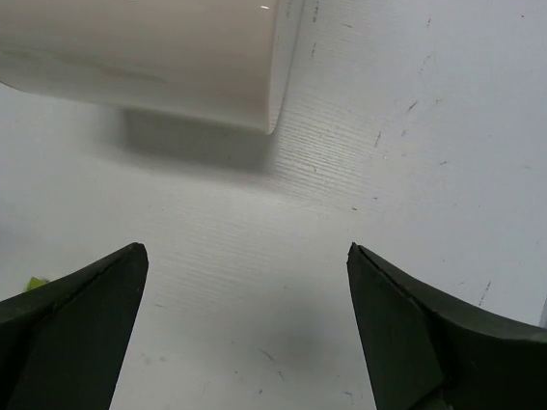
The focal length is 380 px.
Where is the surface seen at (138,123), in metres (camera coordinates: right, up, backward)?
(-0.132, 0.080, -0.366)

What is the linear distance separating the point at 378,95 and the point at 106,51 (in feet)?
0.841

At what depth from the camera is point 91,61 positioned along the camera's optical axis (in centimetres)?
17.9

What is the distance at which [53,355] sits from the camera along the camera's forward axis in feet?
0.271

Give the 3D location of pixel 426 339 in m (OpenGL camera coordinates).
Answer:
(0.033, -0.029, -0.081)

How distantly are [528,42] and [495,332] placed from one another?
383mm

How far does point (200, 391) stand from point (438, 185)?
0.982 feet

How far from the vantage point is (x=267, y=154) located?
1.181 ft

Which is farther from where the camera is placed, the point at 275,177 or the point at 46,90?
the point at 275,177

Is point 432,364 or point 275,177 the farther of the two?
point 275,177

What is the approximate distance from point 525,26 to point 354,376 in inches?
14.16

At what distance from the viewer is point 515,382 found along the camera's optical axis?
0.181 feet

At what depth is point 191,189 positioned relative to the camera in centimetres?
36.3

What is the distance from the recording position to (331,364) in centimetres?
35.5

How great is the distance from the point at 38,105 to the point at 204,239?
0.708ft

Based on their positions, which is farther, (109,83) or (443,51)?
(443,51)

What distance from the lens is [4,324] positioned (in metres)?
0.069

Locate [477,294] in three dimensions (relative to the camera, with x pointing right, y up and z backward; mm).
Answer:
(188, -83, -350)

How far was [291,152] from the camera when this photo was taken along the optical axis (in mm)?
359

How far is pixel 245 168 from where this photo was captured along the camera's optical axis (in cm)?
36.1

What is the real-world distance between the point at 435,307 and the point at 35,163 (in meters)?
0.401

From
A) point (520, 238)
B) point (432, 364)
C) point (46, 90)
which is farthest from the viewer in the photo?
point (520, 238)

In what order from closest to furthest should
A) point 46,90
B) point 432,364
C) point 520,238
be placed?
point 432,364 → point 46,90 → point 520,238
